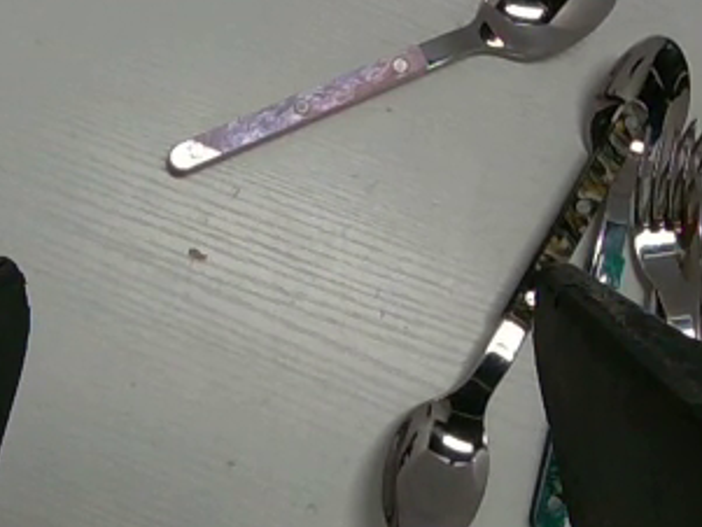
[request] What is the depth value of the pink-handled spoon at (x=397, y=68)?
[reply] The camera is 380 mm from the pink-handled spoon at (x=397, y=68).
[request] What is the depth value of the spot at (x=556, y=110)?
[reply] The camera is 401 mm from the spot at (x=556, y=110).
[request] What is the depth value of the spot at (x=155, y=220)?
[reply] The camera is 353 mm from the spot at (x=155, y=220).
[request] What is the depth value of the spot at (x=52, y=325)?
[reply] The camera is 338 mm from the spot at (x=52, y=325).
